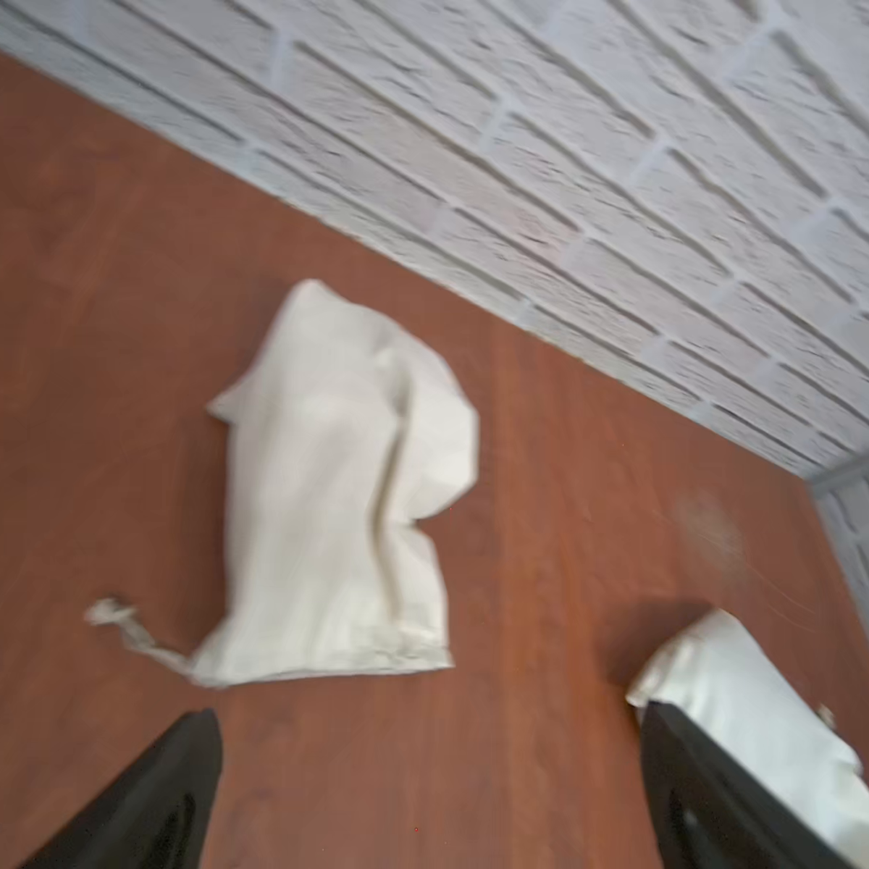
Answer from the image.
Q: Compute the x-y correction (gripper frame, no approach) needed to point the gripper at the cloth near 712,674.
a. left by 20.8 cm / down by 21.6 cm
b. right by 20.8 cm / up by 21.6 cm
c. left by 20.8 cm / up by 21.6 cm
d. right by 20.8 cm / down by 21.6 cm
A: d. right by 20.8 cm / down by 21.6 cm
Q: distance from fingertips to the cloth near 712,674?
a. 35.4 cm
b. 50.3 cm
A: a. 35.4 cm
